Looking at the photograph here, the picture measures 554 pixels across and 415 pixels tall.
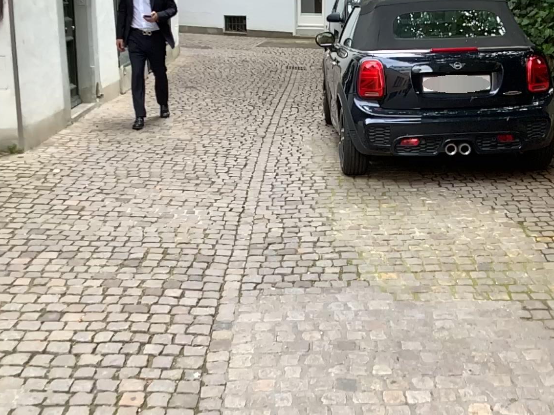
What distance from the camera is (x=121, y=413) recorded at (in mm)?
2863

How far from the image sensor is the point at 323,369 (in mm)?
3160

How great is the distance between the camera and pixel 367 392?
9.76 feet

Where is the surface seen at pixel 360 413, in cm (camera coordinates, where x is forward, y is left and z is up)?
(283, -30, -74)

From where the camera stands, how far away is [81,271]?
13.9 feet

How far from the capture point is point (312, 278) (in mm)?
4137

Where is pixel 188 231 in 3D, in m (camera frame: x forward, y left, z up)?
(4.95, 0.56, -0.15)

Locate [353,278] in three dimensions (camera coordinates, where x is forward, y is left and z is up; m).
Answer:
(4.12, -0.40, -0.38)

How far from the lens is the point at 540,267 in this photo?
420 cm

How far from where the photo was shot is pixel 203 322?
143 inches

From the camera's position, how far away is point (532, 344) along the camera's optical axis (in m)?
3.32

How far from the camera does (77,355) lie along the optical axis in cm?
330
